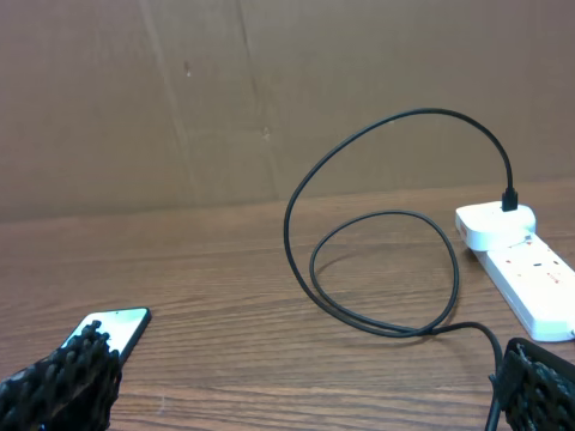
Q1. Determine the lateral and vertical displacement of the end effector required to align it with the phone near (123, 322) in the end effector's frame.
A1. 19.8cm left, then 19.8cm down

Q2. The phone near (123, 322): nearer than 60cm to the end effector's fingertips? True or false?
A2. true

